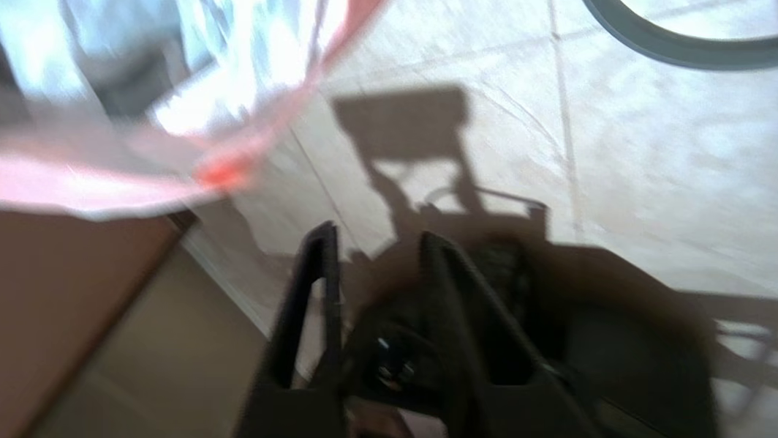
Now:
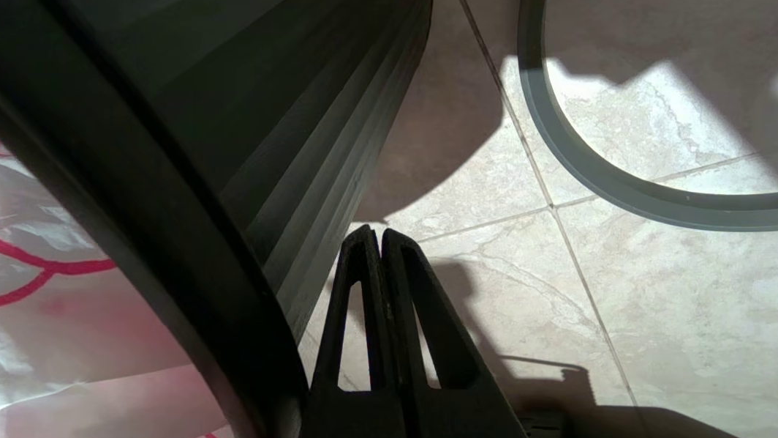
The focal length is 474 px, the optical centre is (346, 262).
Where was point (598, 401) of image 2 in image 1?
[550, 238]
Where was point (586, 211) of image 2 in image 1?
[583, 44]
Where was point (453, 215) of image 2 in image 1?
[465, 37]
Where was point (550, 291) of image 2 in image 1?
[534, 124]
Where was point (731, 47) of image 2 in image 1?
out of view
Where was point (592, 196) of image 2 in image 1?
[592, 28]
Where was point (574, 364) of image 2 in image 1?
[538, 200]
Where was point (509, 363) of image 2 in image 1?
[483, 196]
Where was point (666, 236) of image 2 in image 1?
[644, 77]
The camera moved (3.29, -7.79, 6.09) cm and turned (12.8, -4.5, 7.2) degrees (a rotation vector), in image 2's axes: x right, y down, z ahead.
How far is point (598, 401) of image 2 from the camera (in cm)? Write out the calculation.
Same point in image 1: (550, 238)
Lens distortion: small
Without the rotation = (550, 238) rotated by (-12.8, 4.5, -7.2) degrees = (600, 316)
Parallax in y = 316 - 401 = -85 px
Pixels from centre = 316 - 262 = 54 px
Depth = (focal length * move down - pixels from centre * move ahead) / parallax = (474 * (-7.79) - 54 * 6.09) / (-85) = (-3692.46 - 328.86) / (-85) = -4021.32 / (-85) = 47.3 cm
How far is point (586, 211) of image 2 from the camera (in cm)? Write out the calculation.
Same point in image 1: (583, 44)
Lens distortion: small
Without the rotation = (583, 44) rotated by (-12.8, 4.5, -7.2) degrees = (588, 128)
Parallax in y = 128 - 211 = -83 px
Pixels from centre = 128 - 262 = -134 px
Depth = (focal length * move down - pixels from centre * move ahead) / parallax = (474 * (-7.79) - (-134) * 6.09) / (-83) = (-3692.46 - (-816.06)) / (-83) = -2876.4 / (-83) = 34.7 cm
